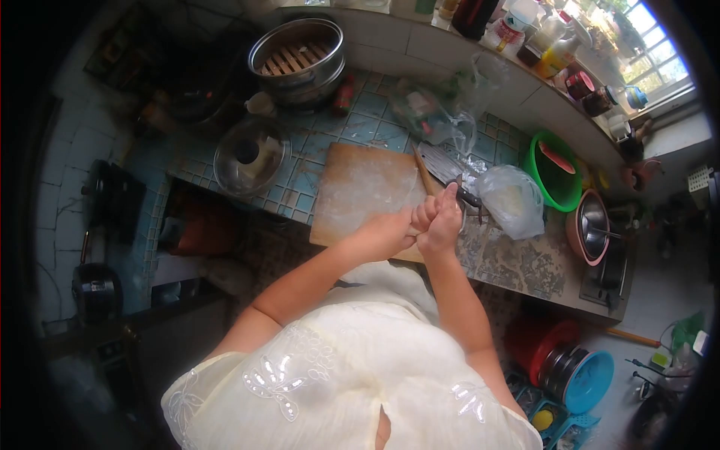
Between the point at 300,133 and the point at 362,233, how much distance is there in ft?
1.58

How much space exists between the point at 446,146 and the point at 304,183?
45.4 cm

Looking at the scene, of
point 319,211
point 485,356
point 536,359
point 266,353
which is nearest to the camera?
point 266,353

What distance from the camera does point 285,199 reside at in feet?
2.11

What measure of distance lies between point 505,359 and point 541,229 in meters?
1.28

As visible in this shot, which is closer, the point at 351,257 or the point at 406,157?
the point at 351,257

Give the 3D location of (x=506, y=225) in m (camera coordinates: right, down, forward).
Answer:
(0.370, -0.018, 0.568)

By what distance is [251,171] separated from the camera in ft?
2.02

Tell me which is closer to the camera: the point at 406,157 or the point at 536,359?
the point at 406,157

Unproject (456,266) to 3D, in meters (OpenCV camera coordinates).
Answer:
(0.129, 0.053, 0.341)

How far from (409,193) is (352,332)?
0.47 m

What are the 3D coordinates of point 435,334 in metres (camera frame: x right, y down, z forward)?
(0.073, 0.120, 0.247)

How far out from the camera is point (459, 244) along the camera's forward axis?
2.134 feet

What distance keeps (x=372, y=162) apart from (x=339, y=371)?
55.1 cm

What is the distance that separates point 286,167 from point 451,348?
63.0 centimetres

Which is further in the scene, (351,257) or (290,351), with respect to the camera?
(351,257)

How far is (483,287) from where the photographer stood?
138.9 cm

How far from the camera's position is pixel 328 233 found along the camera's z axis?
61.3cm

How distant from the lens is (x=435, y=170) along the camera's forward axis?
0.63 m

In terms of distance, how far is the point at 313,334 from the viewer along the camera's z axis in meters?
0.21

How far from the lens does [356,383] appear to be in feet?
0.58

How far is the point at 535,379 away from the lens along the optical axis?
940mm

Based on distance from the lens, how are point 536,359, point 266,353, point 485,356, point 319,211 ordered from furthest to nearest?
point 536,359 > point 319,211 > point 485,356 > point 266,353
